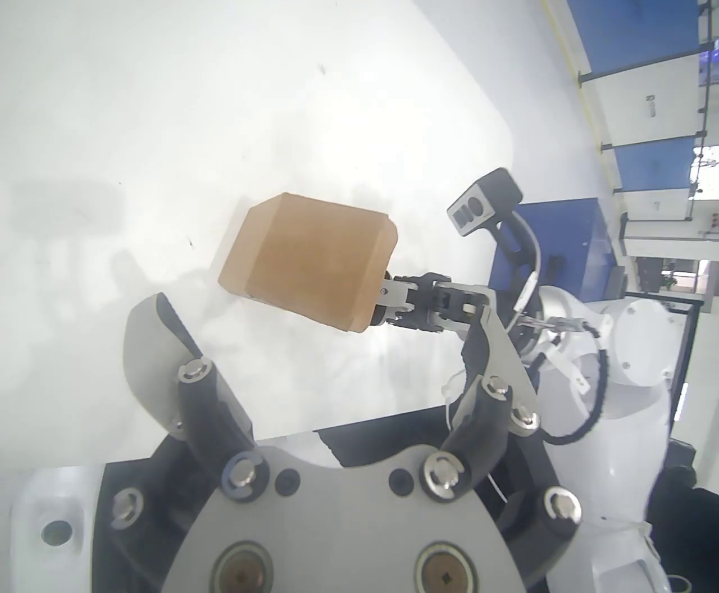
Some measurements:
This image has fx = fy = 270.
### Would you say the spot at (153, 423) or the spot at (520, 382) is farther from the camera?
the spot at (153, 423)

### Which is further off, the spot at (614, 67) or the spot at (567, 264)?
the spot at (614, 67)

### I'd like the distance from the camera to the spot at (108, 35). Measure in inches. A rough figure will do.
7 inches

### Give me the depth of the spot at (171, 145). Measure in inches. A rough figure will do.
8 inches

